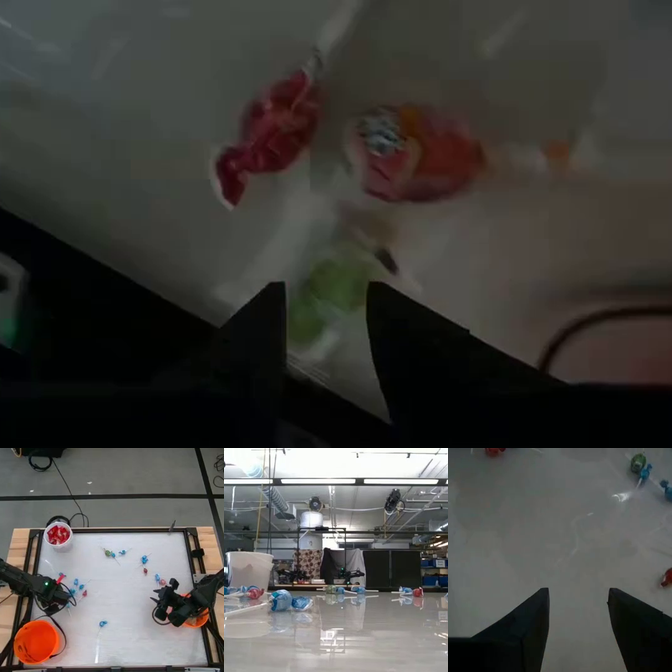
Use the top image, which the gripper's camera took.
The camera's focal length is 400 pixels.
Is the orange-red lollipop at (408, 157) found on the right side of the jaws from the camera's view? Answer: yes
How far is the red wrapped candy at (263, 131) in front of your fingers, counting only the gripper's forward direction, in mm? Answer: 33 mm
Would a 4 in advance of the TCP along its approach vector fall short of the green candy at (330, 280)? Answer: no
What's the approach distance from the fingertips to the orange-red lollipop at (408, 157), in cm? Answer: 2.9 cm
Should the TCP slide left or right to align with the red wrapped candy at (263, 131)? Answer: left
